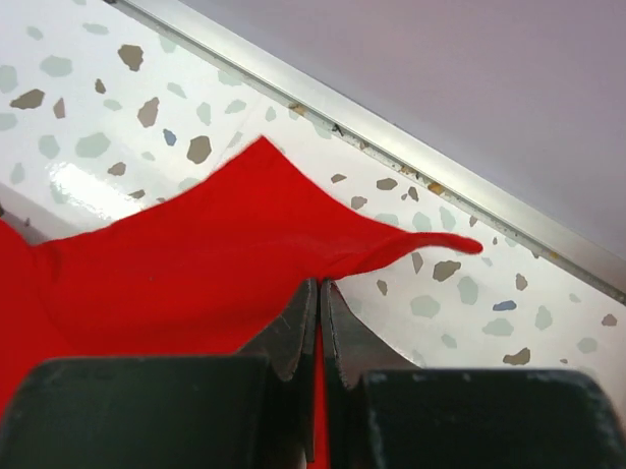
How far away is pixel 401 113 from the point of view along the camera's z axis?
0.882 ft

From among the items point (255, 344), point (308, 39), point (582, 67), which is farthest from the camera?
point (308, 39)

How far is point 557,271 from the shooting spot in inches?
10.36

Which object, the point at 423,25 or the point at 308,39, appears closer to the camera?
the point at 423,25

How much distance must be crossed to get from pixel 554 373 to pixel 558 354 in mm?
273

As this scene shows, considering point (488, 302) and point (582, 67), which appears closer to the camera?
point (582, 67)

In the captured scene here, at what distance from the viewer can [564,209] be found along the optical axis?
26.6cm

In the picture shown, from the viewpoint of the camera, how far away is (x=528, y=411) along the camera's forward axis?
3.1 centimetres

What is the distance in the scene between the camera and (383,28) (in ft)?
0.705

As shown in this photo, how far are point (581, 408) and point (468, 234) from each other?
0.248 m

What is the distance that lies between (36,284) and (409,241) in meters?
0.229

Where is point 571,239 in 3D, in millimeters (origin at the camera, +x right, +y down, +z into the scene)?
(180, 4, 272)

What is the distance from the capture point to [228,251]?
9.46 inches

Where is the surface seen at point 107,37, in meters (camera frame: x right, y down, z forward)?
(-0.136, -0.130, 0.267)

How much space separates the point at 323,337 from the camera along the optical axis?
9.4 centimetres

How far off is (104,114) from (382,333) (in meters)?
0.226

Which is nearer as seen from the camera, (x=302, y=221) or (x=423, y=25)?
(x=423, y=25)

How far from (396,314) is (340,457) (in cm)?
19.7

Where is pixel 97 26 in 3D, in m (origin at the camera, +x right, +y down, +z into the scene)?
(-0.142, -0.137, 0.267)

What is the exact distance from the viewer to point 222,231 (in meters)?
0.247

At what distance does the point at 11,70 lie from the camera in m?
0.259

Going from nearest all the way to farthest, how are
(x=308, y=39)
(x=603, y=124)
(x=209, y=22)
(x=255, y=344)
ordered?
(x=255, y=344), (x=603, y=124), (x=308, y=39), (x=209, y=22)

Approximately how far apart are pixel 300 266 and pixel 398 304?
71 millimetres
